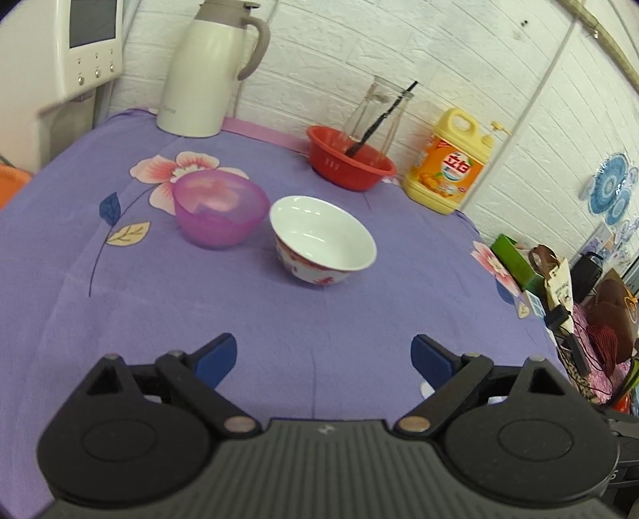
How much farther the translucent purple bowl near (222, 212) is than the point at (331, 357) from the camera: 80 mm.
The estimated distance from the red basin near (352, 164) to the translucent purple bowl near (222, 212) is 237 mm.
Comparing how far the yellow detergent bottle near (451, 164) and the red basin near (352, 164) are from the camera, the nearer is the red basin.
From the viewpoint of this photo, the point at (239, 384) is 196 mm away.
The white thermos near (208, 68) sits 374 mm from the camera.
